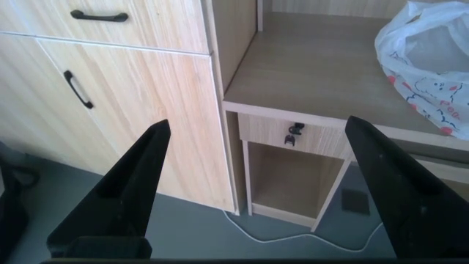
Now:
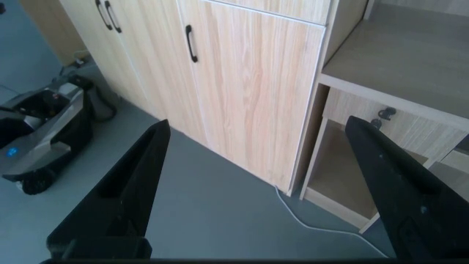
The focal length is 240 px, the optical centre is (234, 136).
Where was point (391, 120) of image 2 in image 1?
[303, 134]
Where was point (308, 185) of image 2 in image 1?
[253, 201]
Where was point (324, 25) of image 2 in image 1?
[208, 54]
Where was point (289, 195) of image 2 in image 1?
[237, 214]
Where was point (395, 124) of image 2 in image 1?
[307, 136]
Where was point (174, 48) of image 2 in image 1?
[62, 96]
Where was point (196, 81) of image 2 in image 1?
[100, 126]
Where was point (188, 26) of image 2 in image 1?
[67, 72]
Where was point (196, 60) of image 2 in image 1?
[90, 106]
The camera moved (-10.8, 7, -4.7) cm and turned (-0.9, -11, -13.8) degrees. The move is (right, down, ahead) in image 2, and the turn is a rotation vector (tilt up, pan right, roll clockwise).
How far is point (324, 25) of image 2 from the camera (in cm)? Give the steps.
Same point in image 1: (208, 54)
Lens distortion: small
Corrected for the turn = (208, 54) rotated by (0.9, 11, 13.8) degrees = (275, 51)
Parallax in x = 275 - 324 = -49 px
Pixels from centre = 275 - 234 = 41 px
Depth = (focal length · move right - pixels from centre · move ahead) / parallax = (240 · (-10.8) - 41 · (-4.7)) / (-49) = (-2592 - (-192.7)) / (-49) = -2399.3 / (-49) = 49.0 cm
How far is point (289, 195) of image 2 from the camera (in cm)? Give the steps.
Same point in image 1: (237, 214)
Lens distortion: small
Corrected for the turn = (237, 214) rotated by (0.9, 11, 13.8) degrees = (265, 215)
Parallax in x = 265 - 289 = -24 px
Pixels from centre = 265 - 234 = 31 px
Depth = (focal length · move right - pixels from centre · move ahead) / parallax = (240 · (-10.8) - 31 · (-4.7)) / (-24) = (-2592 - (-145.7)) / (-24) = -2446.3 / (-24) = 101.9 cm
